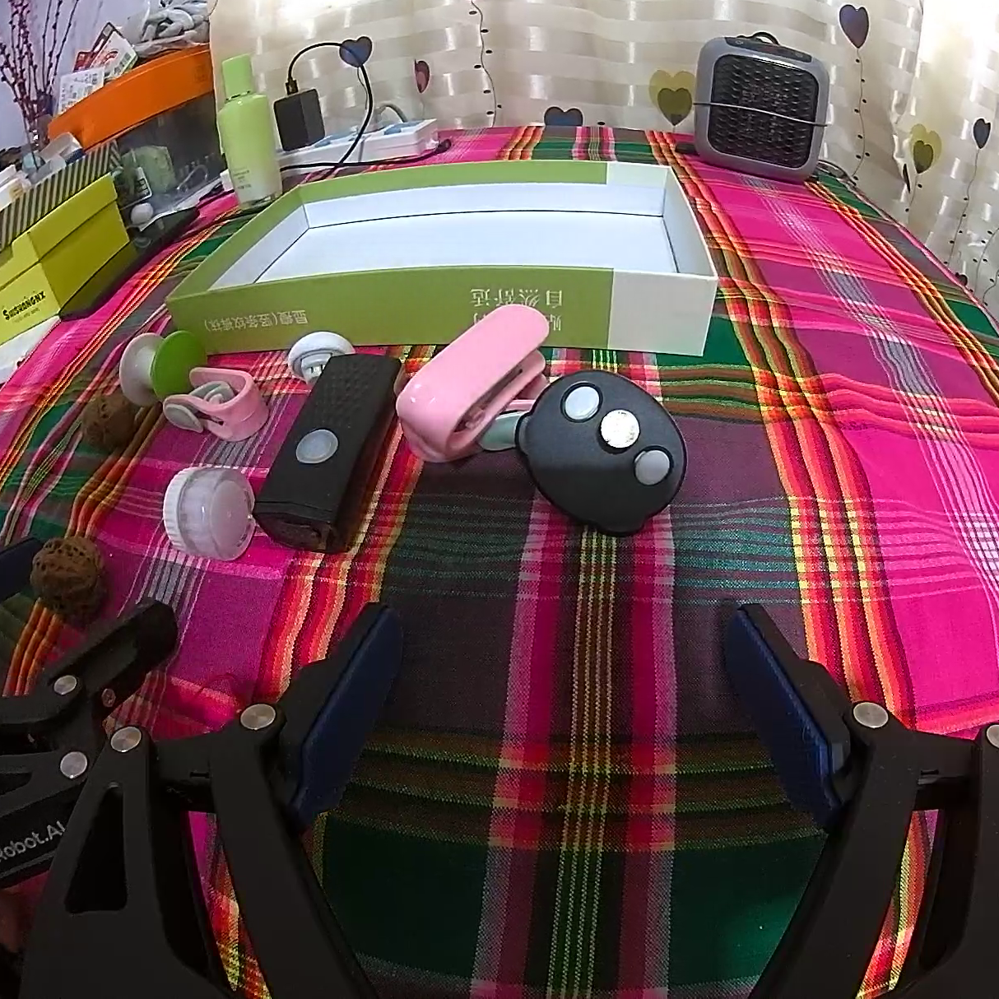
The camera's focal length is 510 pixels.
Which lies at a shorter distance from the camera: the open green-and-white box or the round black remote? the round black remote
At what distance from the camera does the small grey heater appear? about 33.1 centimetres
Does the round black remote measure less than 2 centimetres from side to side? nope
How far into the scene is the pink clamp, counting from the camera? about 12.4 centimetres
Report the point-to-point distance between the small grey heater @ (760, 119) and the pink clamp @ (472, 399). about 40.9 centimetres
